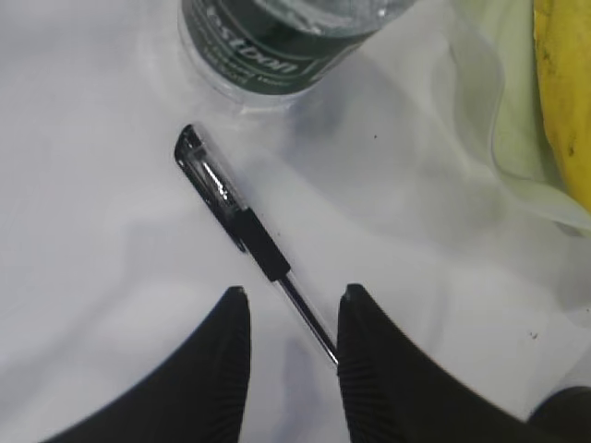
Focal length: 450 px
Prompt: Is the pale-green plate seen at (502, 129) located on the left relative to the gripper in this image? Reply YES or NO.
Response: NO

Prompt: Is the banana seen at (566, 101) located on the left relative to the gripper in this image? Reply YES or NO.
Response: NO

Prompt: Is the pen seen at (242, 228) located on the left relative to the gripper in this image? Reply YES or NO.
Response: YES

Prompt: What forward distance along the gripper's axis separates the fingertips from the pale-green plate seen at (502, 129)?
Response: 11.7 cm

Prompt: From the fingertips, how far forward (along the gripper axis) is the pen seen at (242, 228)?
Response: 5.9 cm

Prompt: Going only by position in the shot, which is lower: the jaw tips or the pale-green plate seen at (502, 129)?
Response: the jaw tips

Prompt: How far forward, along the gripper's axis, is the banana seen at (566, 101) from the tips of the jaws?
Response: 10.1 cm

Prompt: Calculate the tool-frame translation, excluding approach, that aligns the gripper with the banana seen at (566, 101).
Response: right 12.4 cm and up 3.1 cm

